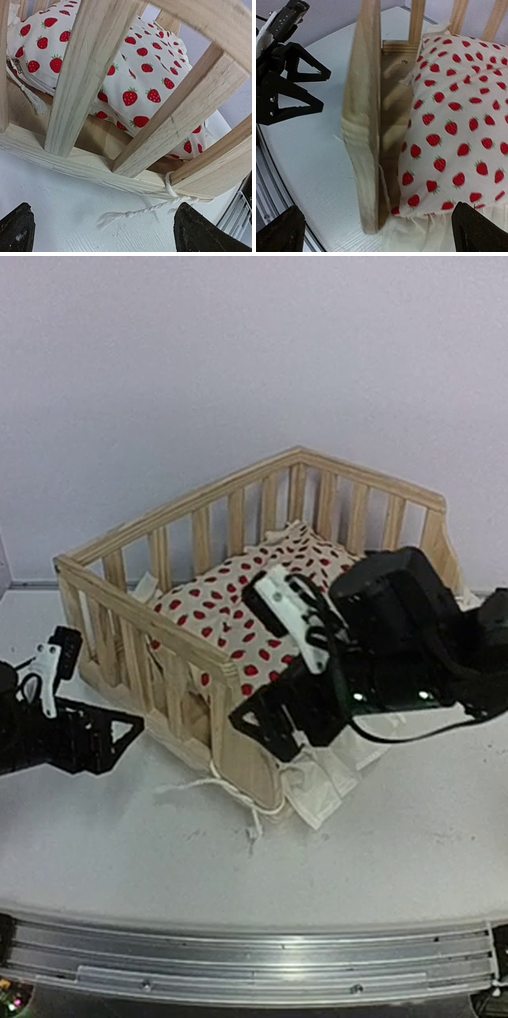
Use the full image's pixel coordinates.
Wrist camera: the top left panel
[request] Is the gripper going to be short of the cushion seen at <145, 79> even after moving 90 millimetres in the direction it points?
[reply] Yes.
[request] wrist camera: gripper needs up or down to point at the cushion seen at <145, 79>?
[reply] Up.
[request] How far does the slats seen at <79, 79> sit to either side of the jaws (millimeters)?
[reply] 15 millimetres to the left.
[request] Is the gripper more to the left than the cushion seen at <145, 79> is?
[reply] Yes.
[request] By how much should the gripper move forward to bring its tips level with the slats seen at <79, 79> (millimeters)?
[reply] Roughly 42 millimetres.
